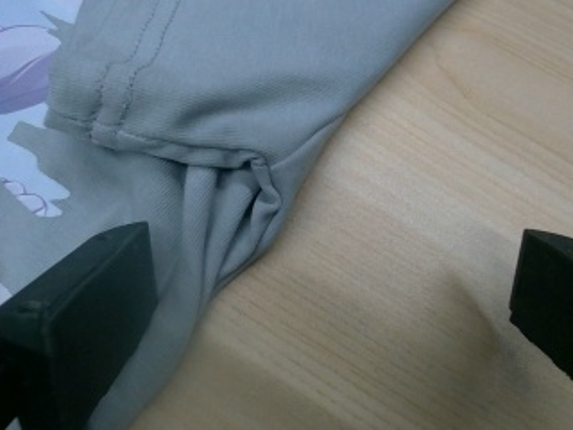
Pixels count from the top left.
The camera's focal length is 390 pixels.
Checking: how far is point <256, 76> from my camera right now? Around 0.094 m.
How far does point <545, 369> lie from the point of view of this shot? 0.098 m from the camera.
Compute the depth of point <74, 199> in camera coordinates. About 0.094 m.
What is the depth value of point <282, 178>? Somewhere near 0.092 m.
What distance separates point <72, 230> from the camera? Approximately 0.091 m.
What distance is point <421, 226> from the camera at? 0.110 m or so.
camera to point <267, 74> distance pls 0.095 m from the camera.
